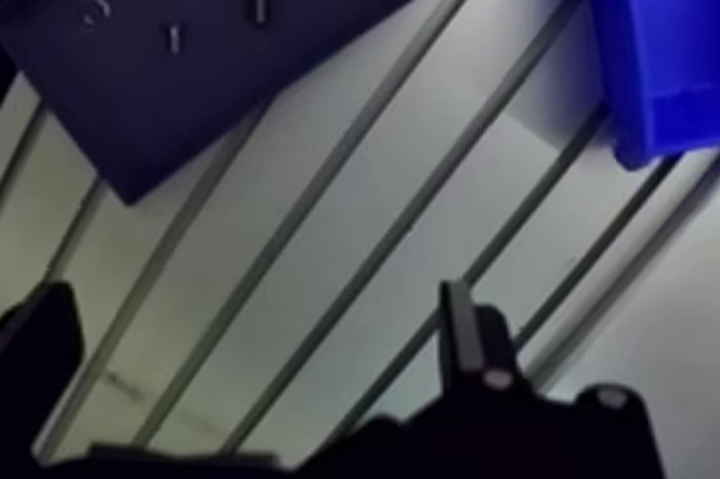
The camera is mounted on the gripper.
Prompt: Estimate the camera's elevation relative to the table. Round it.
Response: The camera is at 38 centimetres.

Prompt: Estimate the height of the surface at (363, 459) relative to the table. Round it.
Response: Its height is 30 centimetres.

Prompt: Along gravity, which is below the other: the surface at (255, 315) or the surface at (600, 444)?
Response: The surface at (255, 315) is lower.

